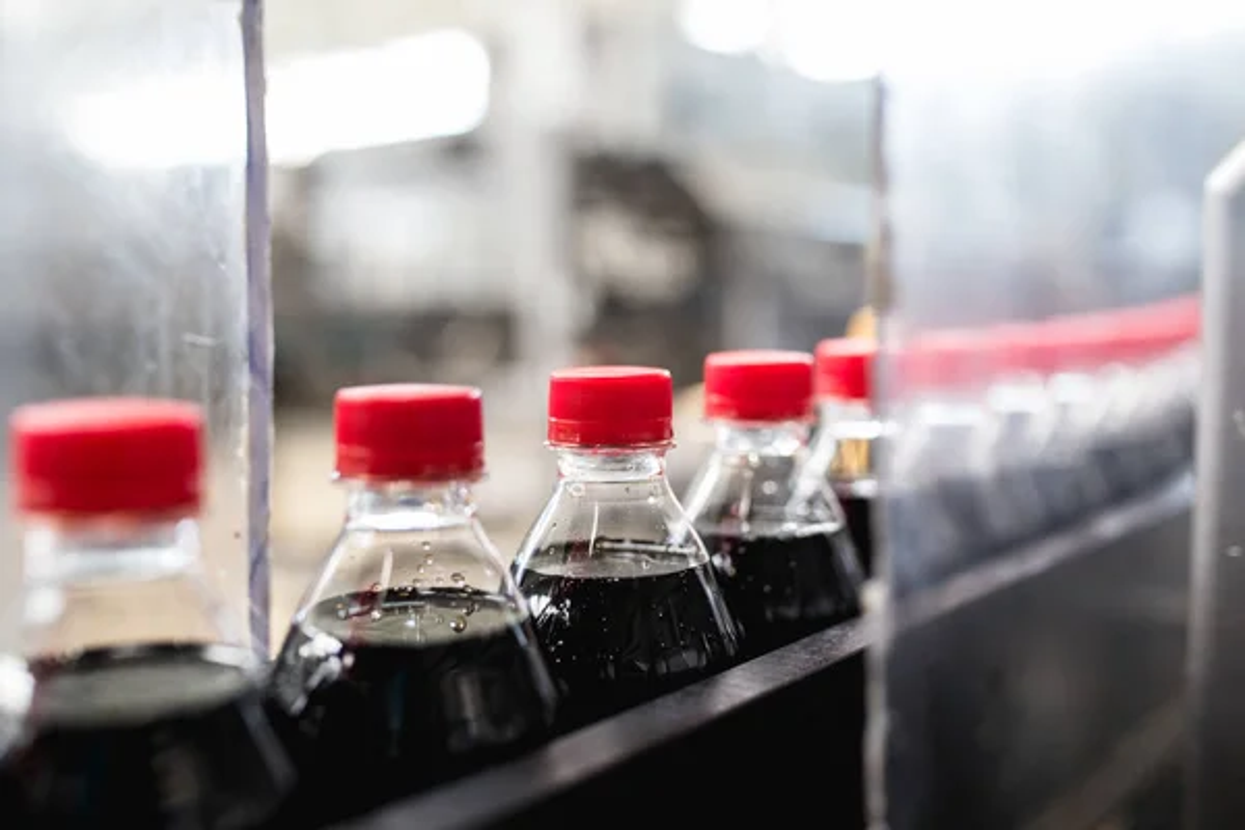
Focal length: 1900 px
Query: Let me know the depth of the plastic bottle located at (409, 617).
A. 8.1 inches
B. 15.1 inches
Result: B. 15.1 inches
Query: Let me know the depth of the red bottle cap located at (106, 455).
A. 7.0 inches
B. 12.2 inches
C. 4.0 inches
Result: B. 12.2 inches
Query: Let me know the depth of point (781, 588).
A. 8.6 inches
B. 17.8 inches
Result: B. 17.8 inches
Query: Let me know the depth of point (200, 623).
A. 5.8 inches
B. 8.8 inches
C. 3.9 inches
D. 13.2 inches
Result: D. 13.2 inches
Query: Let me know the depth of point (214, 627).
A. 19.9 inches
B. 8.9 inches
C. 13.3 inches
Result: C. 13.3 inches
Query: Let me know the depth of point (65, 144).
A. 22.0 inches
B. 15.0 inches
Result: B. 15.0 inches
